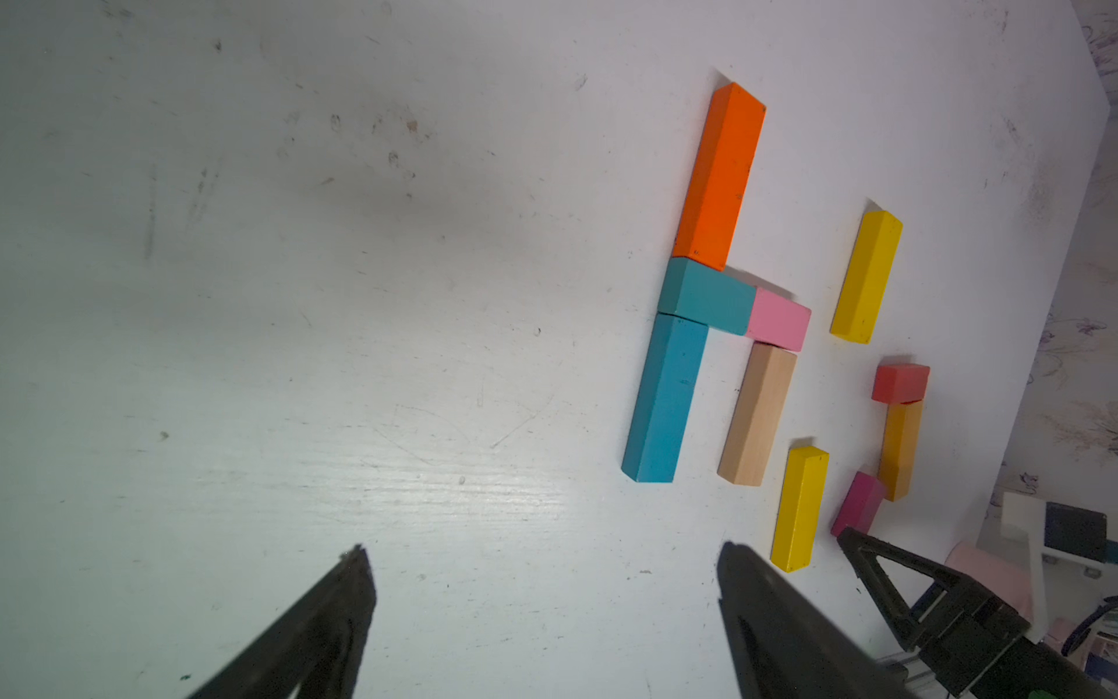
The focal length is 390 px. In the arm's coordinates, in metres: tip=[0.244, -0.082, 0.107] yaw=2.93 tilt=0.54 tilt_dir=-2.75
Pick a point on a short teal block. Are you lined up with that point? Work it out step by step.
Short teal block: at (677, 343)
Where the gripper would land: (460, 425)
Gap right in the image ≈ 0.119 m
Gap up in the image ≈ 0.029 m
Image right, in the arm's axes = (cos(yaw), sin(yaw)) = (cos(2.93), sin(2.93)) = (-0.978, 0.210)
Image up, in the arm's axes = (-sin(yaw), cos(yaw)) = (-0.210, -0.978)
Move = gap right * image right + gap up * image up = 0.119 * (-0.978, 0.210) + 0.029 * (-0.210, -0.978) = (-0.122, -0.003) m
New position = tip + move = (0.244, -0.082) + (-0.122, -0.003) = (0.122, -0.085) m
Distance to move = sqrt((-0.122)^2 + (-0.003)^2) = 0.122 m
Lined up (within 0.02 m)? 0.122 >= 0.02, so no
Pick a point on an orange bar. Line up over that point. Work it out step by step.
Orange bar: at (735, 117)
Where the gripper would land: (460, 425)
Gap right in the image ≈ 0.151 m
Gap up in the image ≈ 0.142 m
Image right, in the arm's axes = (cos(yaw), sin(yaw)) = (cos(2.93), sin(2.93)) = (-0.978, 0.210)
Image up, in the arm's axes = (-sin(yaw), cos(yaw)) = (-0.210, -0.978)
Move = gap right * image right + gap up * image up = 0.151 * (-0.978, 0.210) + 0.142 * (-0.210, -0.978) = (-0.177, -0.107) m
New position = tip + move = (0.244, -0.082) + (-0.177, -0.107) = (0.067, -0.189) m
Distance to move = sqrt((-0.177)^2 + (-0.107)^2) = 0.207 m
Lined up to begin with (within 0.02 m)? 0.207 >= 0.02, so no
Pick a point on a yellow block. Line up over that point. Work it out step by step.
Yellow block: at (879, 236)
Where the gripper would land: (460, 425)
Gap right in the image ≈ 0.312 m
Gap up in the image ≈ 0.090 m
Image right, in the arm's axes = (cos(yaw), sin(yaw)) = (cos(2.93), sin(2.93)) = (-0.978, 0.210)
Image up, in the arm's axes = (-sin(yaw), cos(yaw)) = (-0.210, -0.978)
Move = gap right * image right + gap up * image up = 0.312 * (-0.978, 0.210) + 0.090 * (-0.210, -0.978) = (-0.324, -0.023) m
New position = tip + move = (0.244, -0.082) + (-0.324, -0.023) = (-0.080, -0.105) m
Distance to move = sqrt((-0.324)^2 + (-0.023)^2) = 0.325 m
Lined up to begin with (within 0.02 m)? 0.325 >= 0.02, so no
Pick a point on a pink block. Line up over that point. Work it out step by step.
Pink block: at (778, 318)
Where the gripper would land: (460, 425)
Gap right in the image ≈ 0.203 m
Gap up in the image ≈ 0.037 m
Image right, in the arm's axes = (cos(yaw), sin(yaw)) = (cos(2.93), sin(2.93)) = (-0.978, 0.210)
Image up, in the arm's axes = (-sin(yaw), cos(yaw)) = (-0.210, -0.978)
Move = gap right * image right + gap up * image up = 0.203 * (-0.978, 0.210) + 0.037 * (-0.210, -0.978) = (-0.206, 0.006) m
New position = tip + move = (0.244, -0.082) + (-0.206, 0.006) = (0.038, -0.076) m
Distance to move = sqrt((-0.206)^2 + 0.006^2) = 0.206 m
Lined up to begin with (within 0.02 m)? 0.206 >= 0.02, so no
